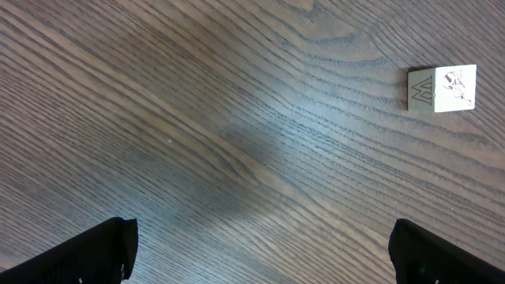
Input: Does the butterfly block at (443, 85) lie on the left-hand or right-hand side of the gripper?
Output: right
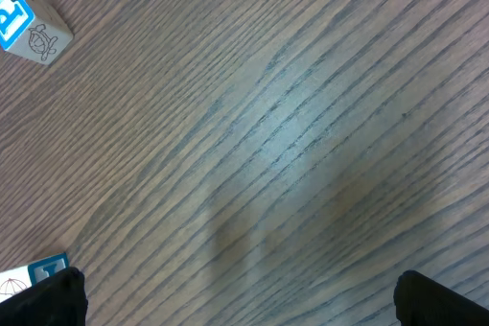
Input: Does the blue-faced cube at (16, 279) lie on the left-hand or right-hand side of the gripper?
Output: left
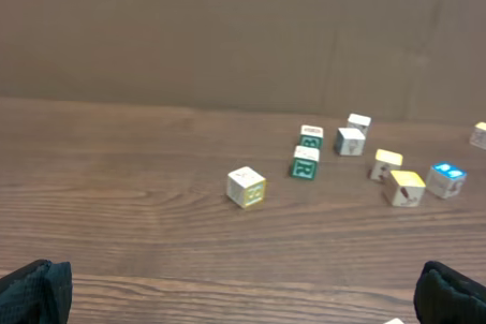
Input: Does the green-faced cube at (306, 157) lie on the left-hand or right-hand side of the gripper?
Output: right
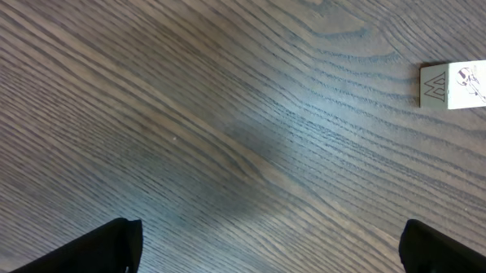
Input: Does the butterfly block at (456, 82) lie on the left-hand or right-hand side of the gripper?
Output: right
